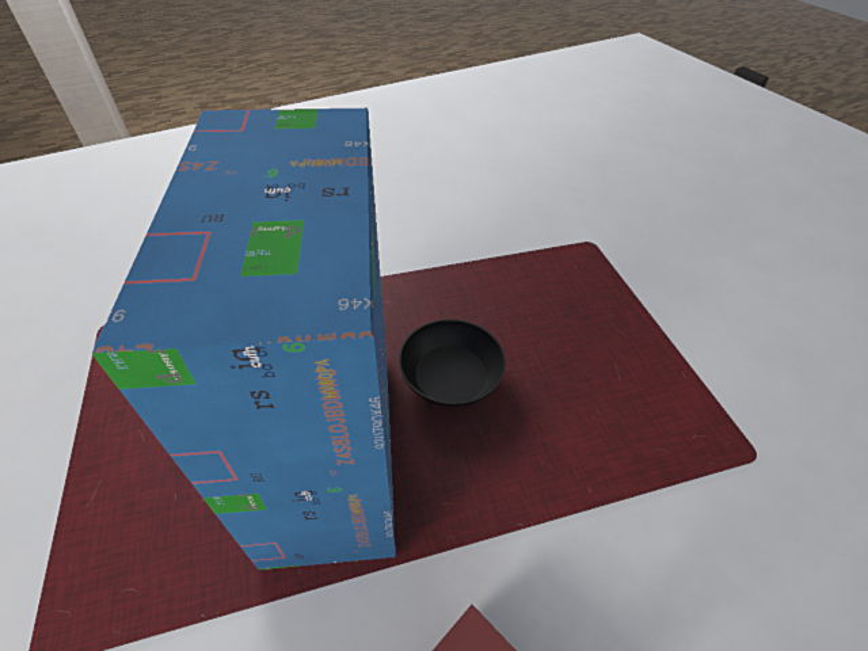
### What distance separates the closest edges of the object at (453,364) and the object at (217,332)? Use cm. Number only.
0.9

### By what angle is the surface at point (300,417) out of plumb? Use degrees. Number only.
0

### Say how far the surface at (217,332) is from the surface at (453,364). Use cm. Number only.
24.9

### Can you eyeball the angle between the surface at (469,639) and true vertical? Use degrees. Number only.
90

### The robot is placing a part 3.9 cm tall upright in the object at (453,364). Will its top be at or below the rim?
No.

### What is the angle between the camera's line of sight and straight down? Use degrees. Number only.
42

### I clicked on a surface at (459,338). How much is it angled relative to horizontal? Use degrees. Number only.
52

